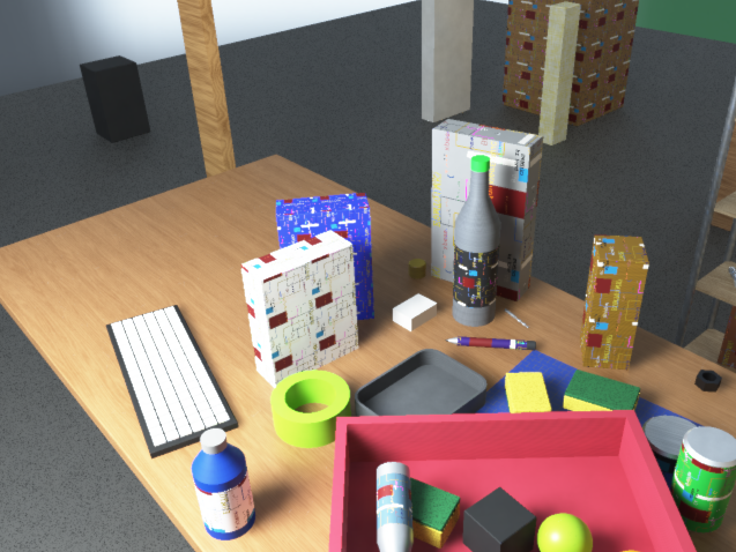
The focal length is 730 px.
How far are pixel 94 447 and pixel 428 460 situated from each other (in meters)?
1.231

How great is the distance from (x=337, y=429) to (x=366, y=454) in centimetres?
6.8

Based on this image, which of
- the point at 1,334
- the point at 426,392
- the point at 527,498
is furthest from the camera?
the point at 1,334

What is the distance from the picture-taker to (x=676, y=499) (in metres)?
0.893

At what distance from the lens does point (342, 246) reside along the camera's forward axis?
1.122 meters

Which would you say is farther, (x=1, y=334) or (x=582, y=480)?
(x=1, y=334)

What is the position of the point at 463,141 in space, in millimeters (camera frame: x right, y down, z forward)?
(164, -229, 1240)

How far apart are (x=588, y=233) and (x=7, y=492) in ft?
6.940

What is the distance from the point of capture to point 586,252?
8.756 ft

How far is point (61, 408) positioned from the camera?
6.747 feet

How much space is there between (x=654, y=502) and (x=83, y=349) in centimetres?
93.8

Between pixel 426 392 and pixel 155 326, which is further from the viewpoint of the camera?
pixel 155 326

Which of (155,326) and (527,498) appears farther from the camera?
(155,326)

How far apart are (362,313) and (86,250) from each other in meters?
0.667

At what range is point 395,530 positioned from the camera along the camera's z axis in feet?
2.753

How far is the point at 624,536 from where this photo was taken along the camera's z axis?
892mm

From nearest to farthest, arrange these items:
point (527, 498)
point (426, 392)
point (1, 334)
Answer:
point (527, 498) → point (426, 392) → point (1, 334)

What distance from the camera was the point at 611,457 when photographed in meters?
1.001

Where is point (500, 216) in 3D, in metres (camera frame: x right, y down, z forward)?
(0.232, -0.104, 1.269)

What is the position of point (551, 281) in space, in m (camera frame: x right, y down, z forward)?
(0.635, 0.018, 2.514)

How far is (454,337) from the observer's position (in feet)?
4.038

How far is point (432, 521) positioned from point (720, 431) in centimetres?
36.2

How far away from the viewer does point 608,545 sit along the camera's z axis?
34.73 inches
